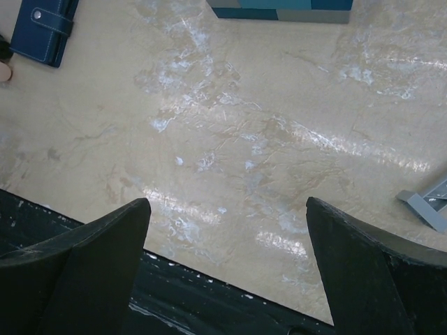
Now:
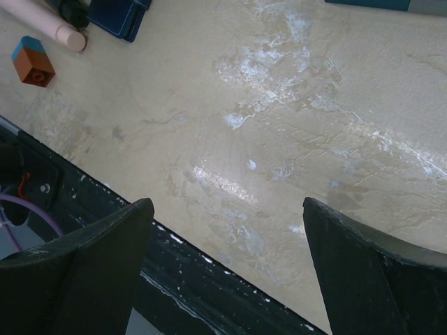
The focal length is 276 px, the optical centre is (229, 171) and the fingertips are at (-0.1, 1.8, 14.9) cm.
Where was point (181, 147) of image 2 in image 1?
[115, 156]
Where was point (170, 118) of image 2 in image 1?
[101, 131]
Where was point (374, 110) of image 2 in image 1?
[268, 99]
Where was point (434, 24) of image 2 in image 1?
[298, 28]
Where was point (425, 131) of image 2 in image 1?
[308, 109]
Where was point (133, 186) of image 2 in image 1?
[74, 202]
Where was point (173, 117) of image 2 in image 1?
[105, 130]
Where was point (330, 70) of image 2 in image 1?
[230, 71]
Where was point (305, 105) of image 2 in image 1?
[215, 102]
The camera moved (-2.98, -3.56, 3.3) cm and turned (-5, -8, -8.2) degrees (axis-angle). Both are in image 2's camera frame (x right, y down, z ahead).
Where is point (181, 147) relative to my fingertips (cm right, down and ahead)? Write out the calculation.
Same point in image 1: (115, 156)
Lens distortion: small
Corrected for the turn = (115, 156) rotated by (5, 8, 8.2) degrees = (162, 120)
Disparity in y = 120 - 147 = -27 px
Pixels from centre = 120 - 171 = -51 px
Depth = (focal length × move down - pixels from centre × move ahead) / disparity = (276 × (-3.56) - (-51) × 3.3) / (-27) = (-982.56 - (-168.3)) / (-27) = -814.26 / (-27) = 30.2 cm
Right of the camera = (x - centre x) × depth / focal length = (181 - 229) × 30.2 / 276 = -5.3 cm
Down from the camera = (y - centre y) × depth / focal length = (147 - 171) × 30.2 / 276 = -2.6 cm
From the fingertips = (right, down, depth) - fingertips = (-5.3, -2.6, 30.2) - (-0.1, 1.8, 14.9) = (-5.2, -4.4, 15.3) cm
If I closed now, would that point be between the fingertips? no
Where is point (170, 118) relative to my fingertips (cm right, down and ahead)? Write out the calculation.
Same point in image 1: (101, 131)
Lens distortion: small
Corrected for the turn = (101, 131) rotated by (5, 8, 8.2) degrees = (152, 94)
Disparity in y = 94 - 118 = -24 px
Pixels from centre = 94 - 171 = -77 px
Depth = (focal length × move down - pixels from centre × move ahead) / disparity = (276 × (-3.56) - (-77) × 3.3) / (-24) = (-982.56 - (-254.1)) / (-24) = -728.46 / (-24) = 30.4 cm
Right of the camera = (x - centre x) × depth / focal length = (170 - 229) × 30.4 / 276 = -6.5 cm
Down from the camera = (y - centre y) × depth / focal length = (118 - 171) × 30.4 / 276 = -5.8 cm
From the fingertips = (right, down, depth) - fingertips = (-6.5, -5.8, 30.4) - (-0.1, 1.8, 14.9) = (-6.4, -7.6, 15.5) cm
If I closed now, would that point be between the fingertips? no
